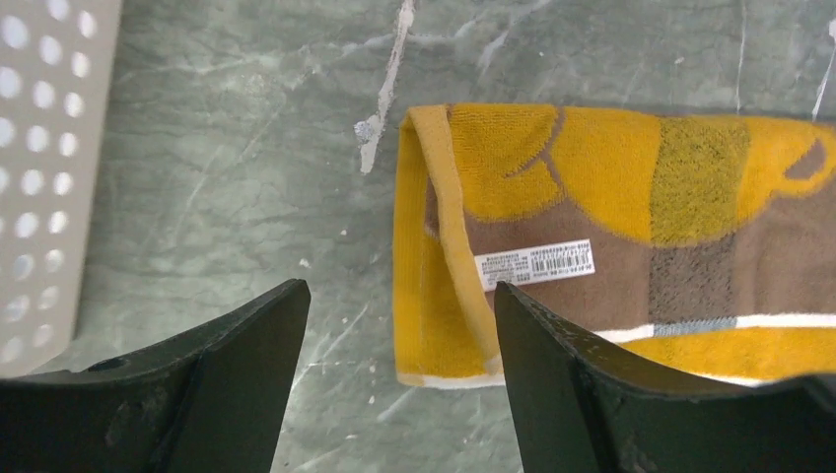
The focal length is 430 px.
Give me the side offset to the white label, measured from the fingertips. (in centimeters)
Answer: right by 5.6 cm
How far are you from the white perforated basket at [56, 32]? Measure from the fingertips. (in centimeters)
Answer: around 14.3 cm
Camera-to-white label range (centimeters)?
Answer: around 19.8 cm
